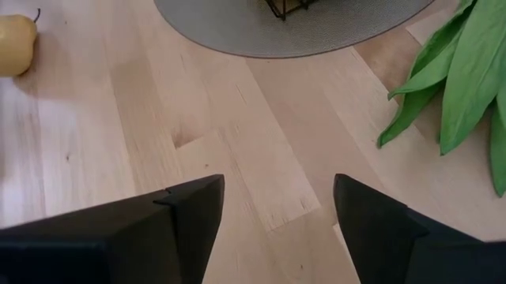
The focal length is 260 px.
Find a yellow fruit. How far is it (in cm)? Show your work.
Pixel: (18, 28)
Edges: (18, 15), (18, 74)
Apparent size = 74 − 15 = 59 px
Physical size ≈ 7.3 cm
Distance from the camera = focal length × physical size / apparent size = 260 × 7.3 / 59 = 32.2 cm
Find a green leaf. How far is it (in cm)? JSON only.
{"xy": [477, 67], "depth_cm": 16.7}
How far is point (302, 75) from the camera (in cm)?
23.6
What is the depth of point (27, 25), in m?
0.311
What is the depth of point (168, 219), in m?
0.066
